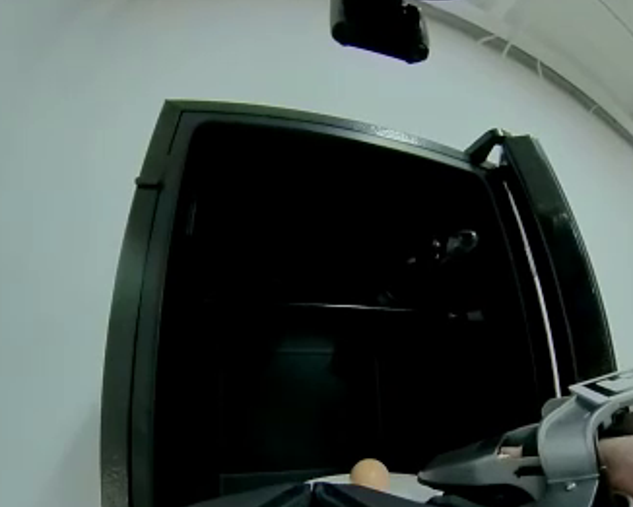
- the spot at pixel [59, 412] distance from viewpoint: 391 mm.
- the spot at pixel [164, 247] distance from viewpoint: 208 mm.
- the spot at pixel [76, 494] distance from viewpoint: 326 mm.
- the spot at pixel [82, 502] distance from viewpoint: 322 mm.
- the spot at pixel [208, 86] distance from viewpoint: 786 mm.
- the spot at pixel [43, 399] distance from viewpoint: 394 mm.
